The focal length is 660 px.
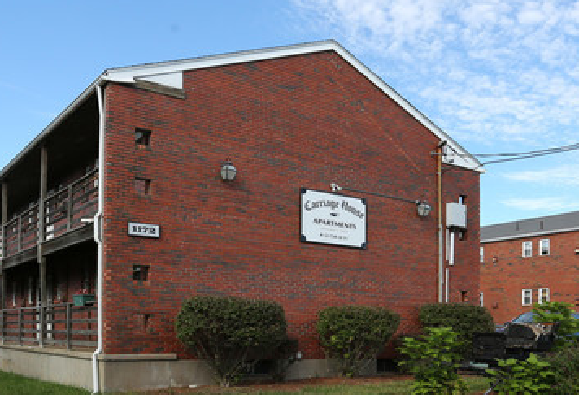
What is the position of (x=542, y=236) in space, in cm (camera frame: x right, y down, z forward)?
(1365, 211, 3540)

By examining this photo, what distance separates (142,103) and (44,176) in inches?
174

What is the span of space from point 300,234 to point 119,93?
514 centimetres

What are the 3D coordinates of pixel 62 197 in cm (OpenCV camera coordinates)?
(-618, 1, 1833)

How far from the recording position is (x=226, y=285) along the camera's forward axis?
13925 mm

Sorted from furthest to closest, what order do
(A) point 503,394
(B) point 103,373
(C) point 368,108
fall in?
(C) point 368,108 > (B) point 103,373 > (A) point 503,394

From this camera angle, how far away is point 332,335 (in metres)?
14.9

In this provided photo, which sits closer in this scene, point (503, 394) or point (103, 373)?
point (503, 394)

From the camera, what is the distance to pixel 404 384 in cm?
1334

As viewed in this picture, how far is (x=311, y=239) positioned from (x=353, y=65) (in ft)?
15.6

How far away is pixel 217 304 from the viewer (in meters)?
12.3

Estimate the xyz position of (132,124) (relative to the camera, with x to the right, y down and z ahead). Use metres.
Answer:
(-3.03, -1.41, 13.02)

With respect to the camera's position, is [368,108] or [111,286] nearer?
[111,286]

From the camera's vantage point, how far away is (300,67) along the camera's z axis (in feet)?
52.4

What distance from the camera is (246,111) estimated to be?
1484 centimetres

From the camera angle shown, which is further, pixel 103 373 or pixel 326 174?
pixel 326 174

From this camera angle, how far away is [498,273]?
123 feet

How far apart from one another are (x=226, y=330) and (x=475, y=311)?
7503 mm

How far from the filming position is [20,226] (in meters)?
18.4

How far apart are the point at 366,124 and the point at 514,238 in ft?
74.8

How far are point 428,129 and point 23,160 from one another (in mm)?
10926

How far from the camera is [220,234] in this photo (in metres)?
14.0

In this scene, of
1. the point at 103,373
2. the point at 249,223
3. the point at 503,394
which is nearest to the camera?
the point at 503,394
